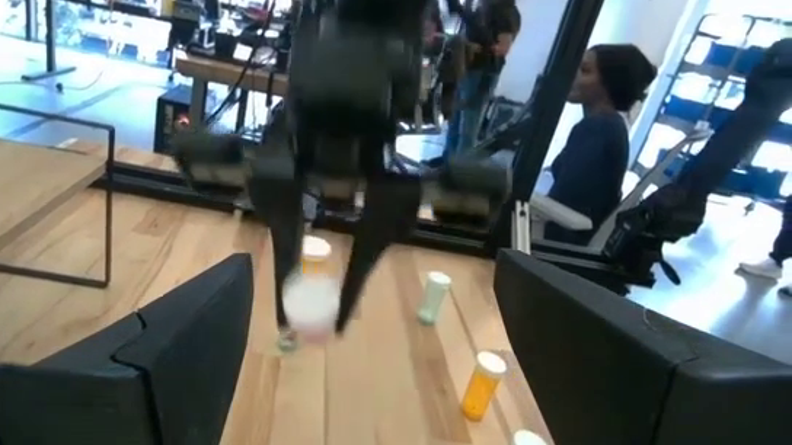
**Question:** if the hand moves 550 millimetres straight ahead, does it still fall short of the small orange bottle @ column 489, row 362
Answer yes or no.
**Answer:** No

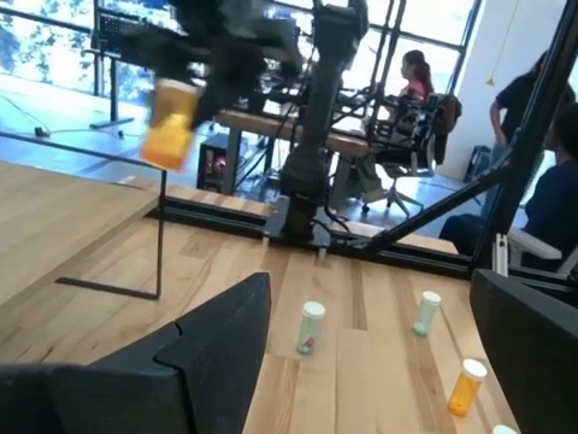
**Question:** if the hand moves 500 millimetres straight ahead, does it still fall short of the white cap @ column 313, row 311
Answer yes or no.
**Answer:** No

